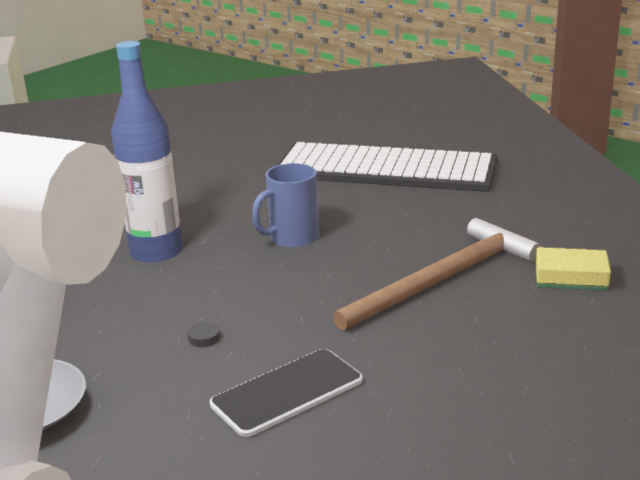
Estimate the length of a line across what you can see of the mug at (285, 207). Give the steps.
True size ≈ 12.0 cm
Edges: (285, 164), (285, 246)
Size in the image = 246 − 164 = 82 px
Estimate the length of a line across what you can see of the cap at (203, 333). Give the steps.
True size ≈ 3.7 cm
Edges: (188, 336), (219, 332)
Size in the image = √((219 − 188)² + (336 − 332)²) = 31 px
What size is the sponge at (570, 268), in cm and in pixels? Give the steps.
True size ≈ 9.1 cm
Edges: (536, 267), (609, 270)
Size in the image = √((609 − 536)² + (270 − 267)²) = 73 px
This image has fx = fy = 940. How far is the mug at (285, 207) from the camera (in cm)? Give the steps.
Distance = focal length × true size ÷ size in the image = 940 × 12.0 ÷ 82 = 137.6 cm
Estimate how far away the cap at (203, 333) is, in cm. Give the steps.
Distance = focal length × true size ÷ size in the image = 940 × 3.7 ÷ 31 = 112.2 cm
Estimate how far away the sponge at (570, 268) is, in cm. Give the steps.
Distance = focal length × true size ÷ size in the image = 940 × 9.1 ÷ 73 = 117.2 cm
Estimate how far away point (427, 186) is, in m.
1.503
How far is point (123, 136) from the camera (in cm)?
123.8
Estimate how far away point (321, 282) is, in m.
1.250
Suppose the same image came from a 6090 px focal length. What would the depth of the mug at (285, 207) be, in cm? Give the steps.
Distance = focal length × true size ÷ size in the image = 6090 × 12.0 ÷ 82 = 891.2 cm
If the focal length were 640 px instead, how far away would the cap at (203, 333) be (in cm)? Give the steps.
Distance = focal length × true size ÷ size in the image = 640 × 3.7 ÷ 31 = 76.4 cm
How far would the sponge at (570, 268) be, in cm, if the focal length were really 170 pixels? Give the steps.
Distance = focal length × true size ÷ size in the image = 170 × 9.1 ÷ 73 = 21.2 cm
